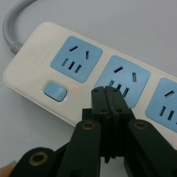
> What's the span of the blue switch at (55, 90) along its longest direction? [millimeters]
19 millimeters
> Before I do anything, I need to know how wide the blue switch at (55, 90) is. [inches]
0.5 inches
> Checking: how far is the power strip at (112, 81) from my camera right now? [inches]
4.9 inches
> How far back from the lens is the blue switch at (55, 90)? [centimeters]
12.6 centimeters
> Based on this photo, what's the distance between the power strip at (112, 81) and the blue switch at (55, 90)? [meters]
0.045 meters
